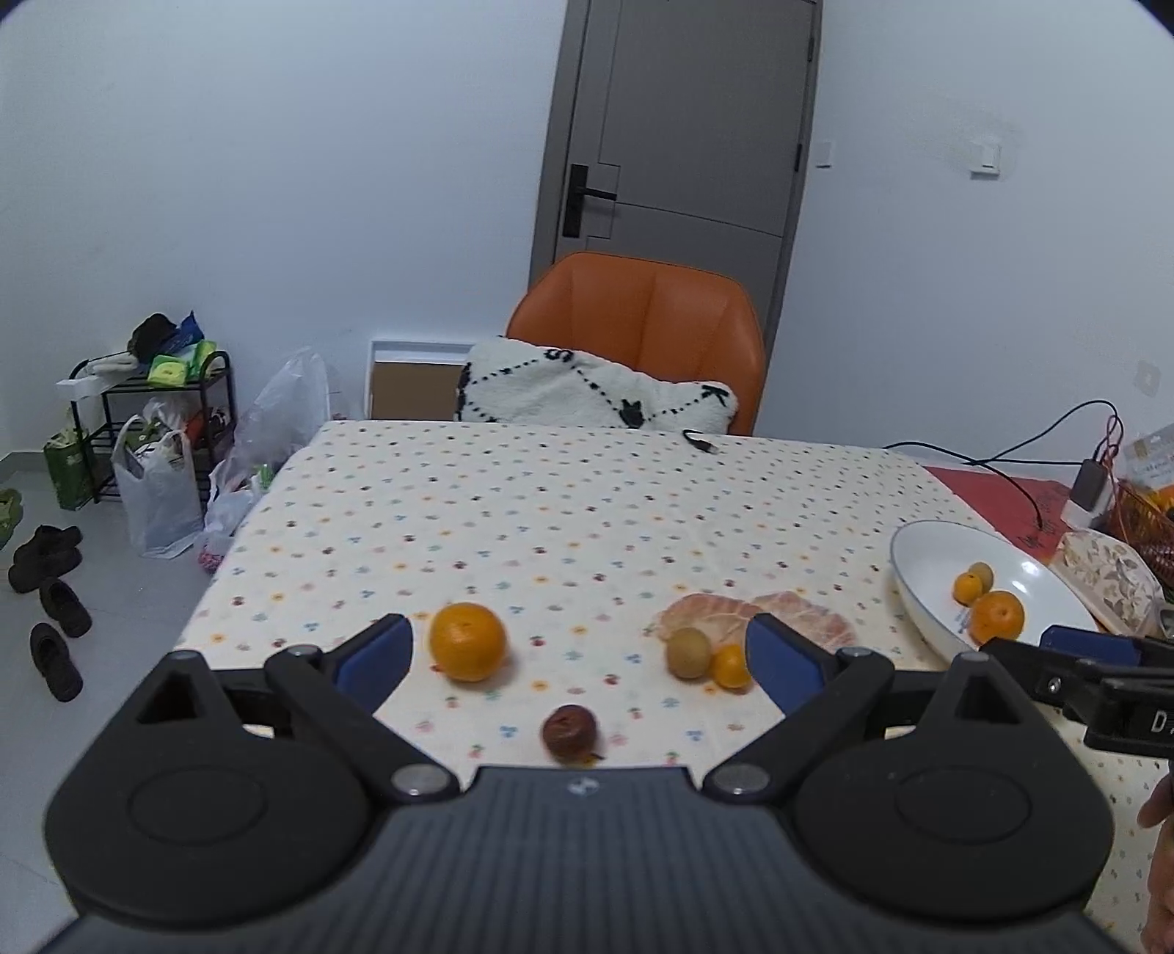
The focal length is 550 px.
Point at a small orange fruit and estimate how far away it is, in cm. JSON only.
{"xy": [467, 637], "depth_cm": 24.0}
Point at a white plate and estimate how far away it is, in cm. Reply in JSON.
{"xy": [927, 551], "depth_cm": 37.3}
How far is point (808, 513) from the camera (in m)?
0.457
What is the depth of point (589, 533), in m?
0.387
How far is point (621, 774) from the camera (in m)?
0.061
